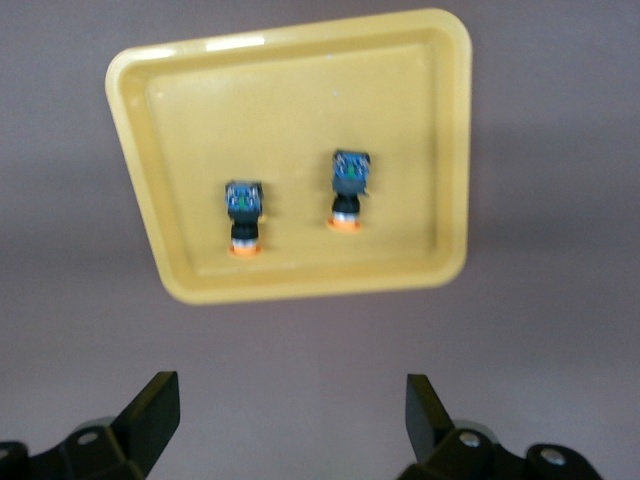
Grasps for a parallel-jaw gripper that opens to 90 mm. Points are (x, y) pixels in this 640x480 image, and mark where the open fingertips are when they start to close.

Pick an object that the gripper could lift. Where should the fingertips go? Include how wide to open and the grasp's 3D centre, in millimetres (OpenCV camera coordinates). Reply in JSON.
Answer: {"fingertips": [[321, 186], [374, 192]], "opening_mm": 56, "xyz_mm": [26, -54, 404]}

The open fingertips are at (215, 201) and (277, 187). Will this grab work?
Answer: Yes

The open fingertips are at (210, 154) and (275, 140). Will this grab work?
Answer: No

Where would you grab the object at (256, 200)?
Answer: [[224, 215], [273, 218]]

